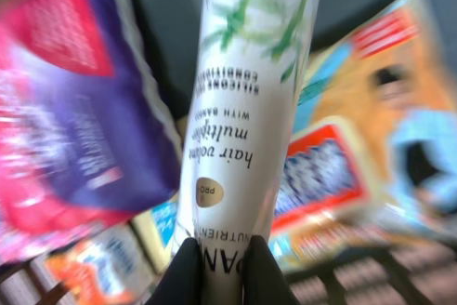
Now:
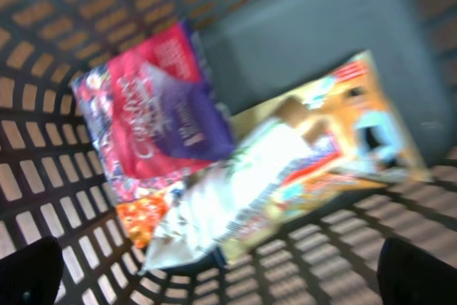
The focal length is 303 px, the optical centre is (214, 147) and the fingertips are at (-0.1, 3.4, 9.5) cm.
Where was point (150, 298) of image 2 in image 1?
out of view
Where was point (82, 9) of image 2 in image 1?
out of view
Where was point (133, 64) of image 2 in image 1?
out of view
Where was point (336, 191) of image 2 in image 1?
[349, 248]
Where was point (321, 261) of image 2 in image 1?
out of view
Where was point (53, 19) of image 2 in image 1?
out of view
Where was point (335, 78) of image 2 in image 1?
[355, 49]
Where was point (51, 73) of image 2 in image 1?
out of view
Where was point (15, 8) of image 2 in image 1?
out of view
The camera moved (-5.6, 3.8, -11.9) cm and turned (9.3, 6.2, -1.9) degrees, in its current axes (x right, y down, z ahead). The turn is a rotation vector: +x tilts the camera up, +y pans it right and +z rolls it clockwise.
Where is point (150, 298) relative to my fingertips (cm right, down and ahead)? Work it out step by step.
Match in image 1: out of view, so can't triangulate
Depth ≈ 26.9 cm
Right of the camera = (x - centre x) × depth / focal length = (150 - 214) × 26.9 / 303 = -5.7 cm
Down from the camera = (y - centre y) × depth / focal length = (298 - 147) × 26.9 / 303 = 13.4 cm
From the fingertips = (right, down, depth) - fingertips = (-5.7, 13.4, 26.9) - (-0.1, 3.4, 9.5) = (-5.6, 10.0, 17.4) cm
If I closed now, would that point be between the fingertips? no
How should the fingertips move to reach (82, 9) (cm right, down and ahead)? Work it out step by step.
Match in image 1: out of view, so can't triangulate
Depth ≈ 20.7 cm
Right of the camera = (x - centre x) × depth / focal length = (82 - 214) × 20.7 / 303 = -9.0 cm
Down from the camera = (y - centre y) × depth / focal length = (9 - 147) × 20.7 / 303 = -9.4 cm
From the fingertips = (right, down, depth) - fingertips = (-9.0, -9.4, 20.7) - (-0.1, 3.4, 9.5) = (-8.9, -12.8, 11.2) cm
If I closed now, would that point be between the fingertips? no
